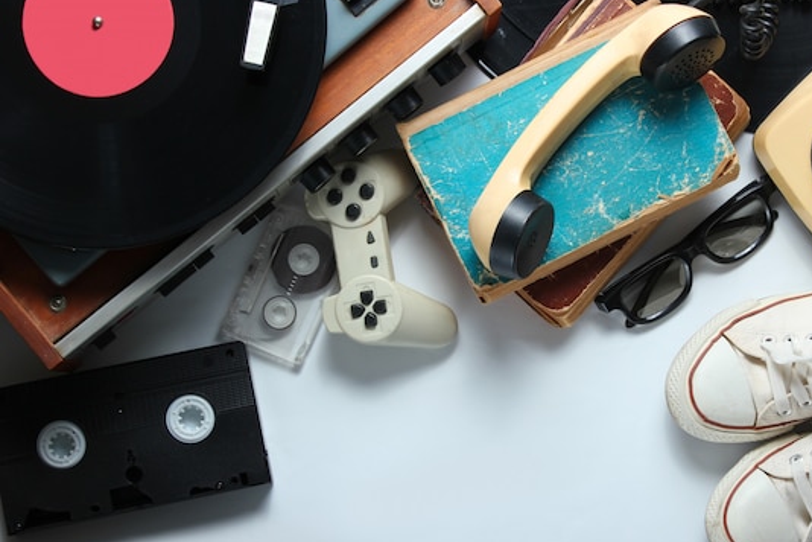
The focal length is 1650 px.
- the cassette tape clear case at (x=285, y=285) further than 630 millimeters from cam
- Yes
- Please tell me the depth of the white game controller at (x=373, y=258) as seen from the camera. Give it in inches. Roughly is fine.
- Roughly 45 inches from the viewpoint.
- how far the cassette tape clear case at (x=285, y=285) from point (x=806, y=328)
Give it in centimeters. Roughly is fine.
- approx 37 centimeters
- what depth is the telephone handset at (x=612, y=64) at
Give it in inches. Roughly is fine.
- Roughly 43 inches.
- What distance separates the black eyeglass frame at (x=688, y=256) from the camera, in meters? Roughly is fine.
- It's about 1.17 meters away.
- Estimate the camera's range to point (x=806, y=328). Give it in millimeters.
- Around 1153 millimeters.
